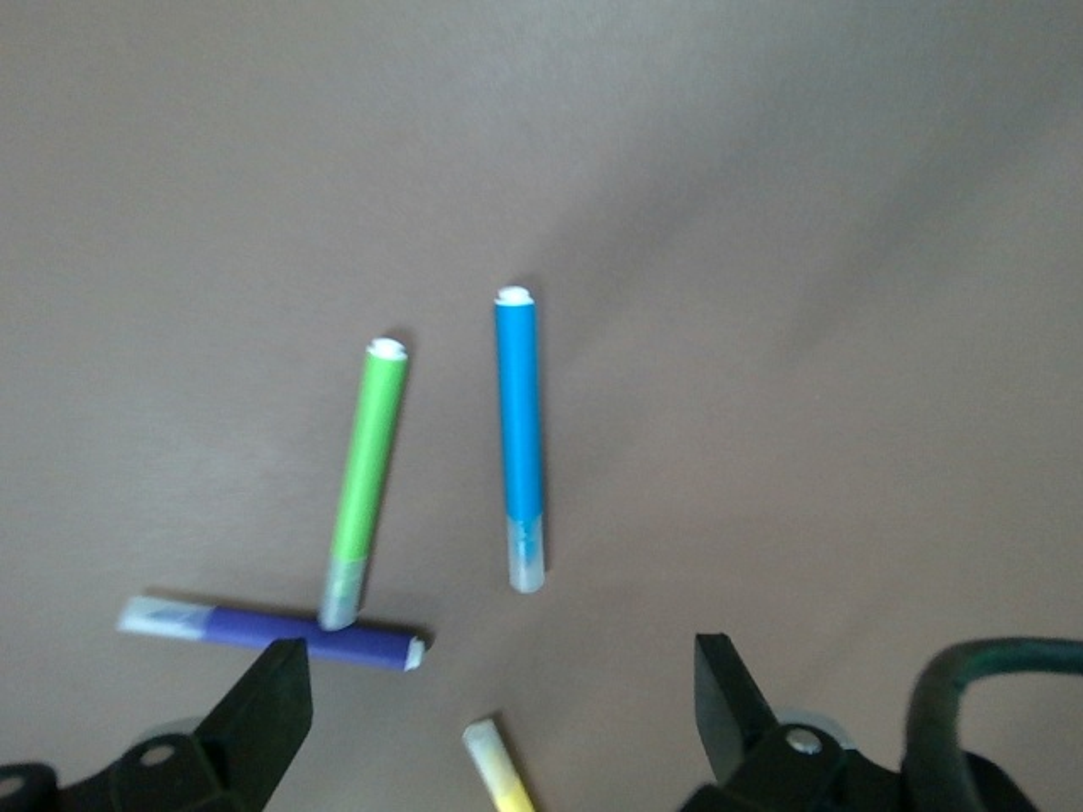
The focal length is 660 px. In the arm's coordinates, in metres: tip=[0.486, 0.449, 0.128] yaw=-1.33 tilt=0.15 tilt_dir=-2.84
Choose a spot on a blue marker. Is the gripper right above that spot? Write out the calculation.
Blue marker: at (522, 437)
Spot straight below the gripper: (514, 479)
Error right in the picture ≈ 0.003 m
Error up in the picture ≈ 0.018 m
Picture right, in the arm's axes = (cos(yaw), sin(yaw)) = (cos(-1.33), sin(-1.33)) = (0.238, -0.971)
Picture up, in the arm's axes = (-sin(yaw), cos(yaw)) = (0.971, 0.238)
Move = error right × picture right + error up × picture up = 0.003 × (0.238, -0.971) + 0.018 × (0.971, 0.238) = (0.018, 0.001) m
Goal = tip + move = (0.486, 0.449) + (0.018, 0.001) = (0.504, 0.450) m
Length of the move = √(0.018² + 0.001²) = 0.018 m
Lined up (within 0.02 m)? 0.018 < 0.02, so yes
